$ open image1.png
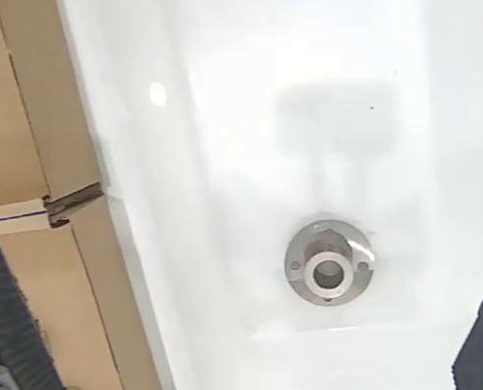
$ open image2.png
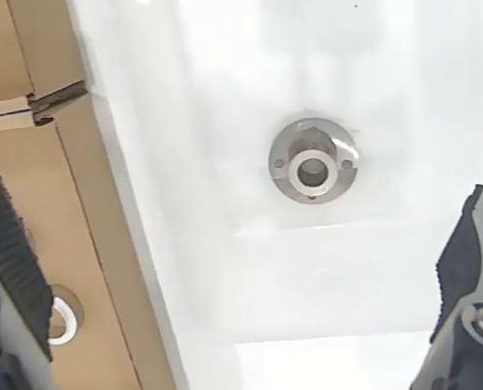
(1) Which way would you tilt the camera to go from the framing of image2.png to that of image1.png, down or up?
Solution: Up
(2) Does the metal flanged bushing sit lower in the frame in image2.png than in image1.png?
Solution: No
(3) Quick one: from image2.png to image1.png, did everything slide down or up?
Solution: Down
